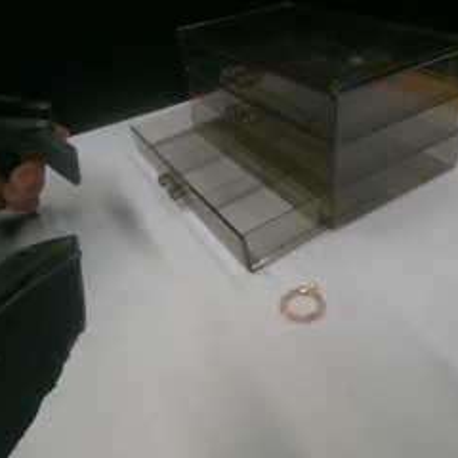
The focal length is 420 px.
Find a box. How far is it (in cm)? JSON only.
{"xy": [317, 128], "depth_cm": 26.8}
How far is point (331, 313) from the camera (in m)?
0.25
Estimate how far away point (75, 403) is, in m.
0.22
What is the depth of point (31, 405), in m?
0.07
